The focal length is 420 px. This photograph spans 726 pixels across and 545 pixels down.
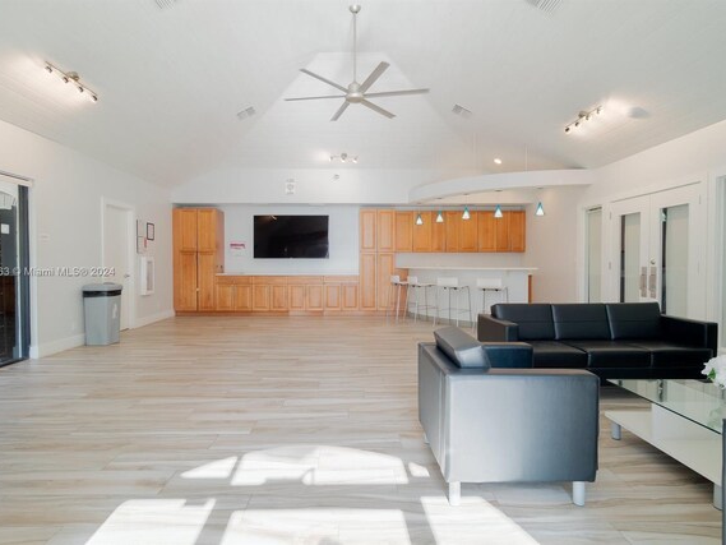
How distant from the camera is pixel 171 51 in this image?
4.68 meters

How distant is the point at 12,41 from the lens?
373 centimetres

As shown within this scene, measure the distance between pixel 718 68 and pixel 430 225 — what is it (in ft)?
20.7

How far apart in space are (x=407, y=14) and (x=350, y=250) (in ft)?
20.0

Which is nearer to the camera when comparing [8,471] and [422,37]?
[8,471]

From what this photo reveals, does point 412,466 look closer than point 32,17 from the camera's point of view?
Yes

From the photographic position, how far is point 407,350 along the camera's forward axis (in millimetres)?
5899

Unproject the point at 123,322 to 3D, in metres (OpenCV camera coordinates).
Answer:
(-4.23, 0.88, 7.44)

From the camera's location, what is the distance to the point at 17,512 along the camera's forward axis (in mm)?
2040

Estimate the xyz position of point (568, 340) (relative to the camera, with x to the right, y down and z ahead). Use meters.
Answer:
(2.07, 0.68, 4.27)

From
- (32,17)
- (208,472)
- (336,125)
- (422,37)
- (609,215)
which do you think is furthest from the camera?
(336,125)

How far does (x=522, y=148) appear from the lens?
7.75 m

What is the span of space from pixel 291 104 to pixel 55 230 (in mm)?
4081

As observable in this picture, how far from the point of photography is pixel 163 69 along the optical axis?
4948 millimetres

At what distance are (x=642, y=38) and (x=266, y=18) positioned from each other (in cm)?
385

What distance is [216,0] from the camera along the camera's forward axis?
165 inches

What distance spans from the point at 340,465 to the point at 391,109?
21.2 feet

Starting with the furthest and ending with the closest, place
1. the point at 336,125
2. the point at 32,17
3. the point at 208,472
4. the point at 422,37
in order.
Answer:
the point at 336,125
the point at 422,37
the point at 32,17
the point at 208,472

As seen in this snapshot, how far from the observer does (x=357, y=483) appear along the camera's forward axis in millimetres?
2312

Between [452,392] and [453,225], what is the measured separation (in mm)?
8321

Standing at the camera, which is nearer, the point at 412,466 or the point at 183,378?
the point at 412,466

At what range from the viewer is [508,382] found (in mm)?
2093

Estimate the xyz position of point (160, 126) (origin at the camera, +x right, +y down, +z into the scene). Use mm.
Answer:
(-3042, -2180, 6330)
